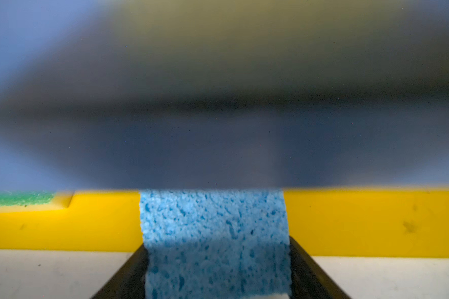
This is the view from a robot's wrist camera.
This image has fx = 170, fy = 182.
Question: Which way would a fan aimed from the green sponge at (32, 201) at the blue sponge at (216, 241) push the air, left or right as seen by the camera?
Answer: right

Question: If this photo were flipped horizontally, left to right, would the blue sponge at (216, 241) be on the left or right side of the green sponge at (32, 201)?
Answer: left

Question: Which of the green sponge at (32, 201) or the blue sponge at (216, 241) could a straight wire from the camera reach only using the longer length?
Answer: the green sponge

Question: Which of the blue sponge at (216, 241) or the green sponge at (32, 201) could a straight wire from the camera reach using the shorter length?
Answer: the blue sponge

